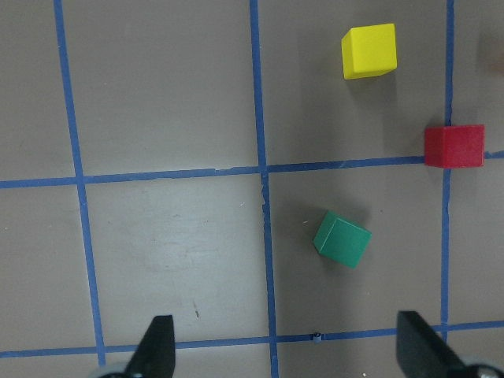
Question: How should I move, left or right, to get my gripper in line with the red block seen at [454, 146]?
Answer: Right!

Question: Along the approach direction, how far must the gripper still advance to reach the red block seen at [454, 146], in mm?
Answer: About 276mm, forward only.

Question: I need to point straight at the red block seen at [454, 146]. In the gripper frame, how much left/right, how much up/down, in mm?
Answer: You'd move 223mm right and 81mm up.

